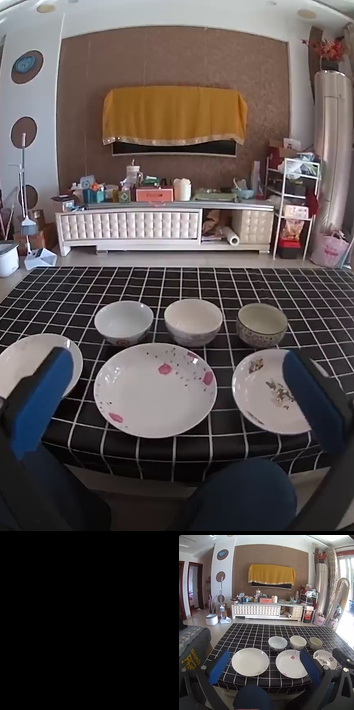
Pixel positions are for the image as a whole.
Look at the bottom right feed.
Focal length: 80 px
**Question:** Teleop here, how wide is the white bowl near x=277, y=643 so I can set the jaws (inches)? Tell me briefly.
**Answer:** Approximately 4.5 inches.

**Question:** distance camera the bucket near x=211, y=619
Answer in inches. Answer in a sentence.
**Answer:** Its depth is about 59.8 inches.

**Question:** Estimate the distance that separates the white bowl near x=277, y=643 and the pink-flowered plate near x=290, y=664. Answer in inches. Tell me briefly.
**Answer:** approx 6.6 inches

